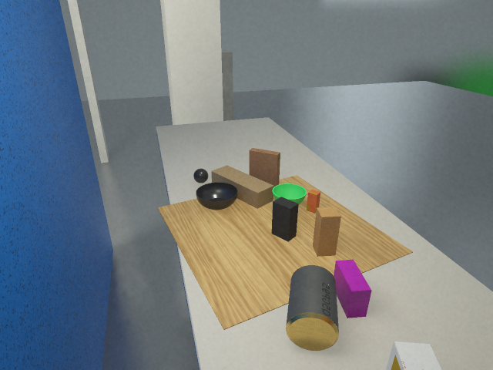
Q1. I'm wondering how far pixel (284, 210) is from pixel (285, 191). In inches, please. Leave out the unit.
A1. 7.2

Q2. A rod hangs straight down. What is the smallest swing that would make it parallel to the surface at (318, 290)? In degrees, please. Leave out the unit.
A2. 81

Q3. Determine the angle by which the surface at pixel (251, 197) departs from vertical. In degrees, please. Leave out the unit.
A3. 0

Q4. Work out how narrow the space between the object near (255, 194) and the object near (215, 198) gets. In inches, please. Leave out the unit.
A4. 0.3

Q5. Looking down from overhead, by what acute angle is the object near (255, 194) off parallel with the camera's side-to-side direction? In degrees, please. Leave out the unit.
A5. 46

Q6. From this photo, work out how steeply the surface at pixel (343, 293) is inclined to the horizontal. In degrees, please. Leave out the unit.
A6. 90

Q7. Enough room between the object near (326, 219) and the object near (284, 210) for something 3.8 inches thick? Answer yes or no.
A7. No

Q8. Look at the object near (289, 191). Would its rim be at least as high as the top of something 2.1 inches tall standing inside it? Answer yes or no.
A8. No

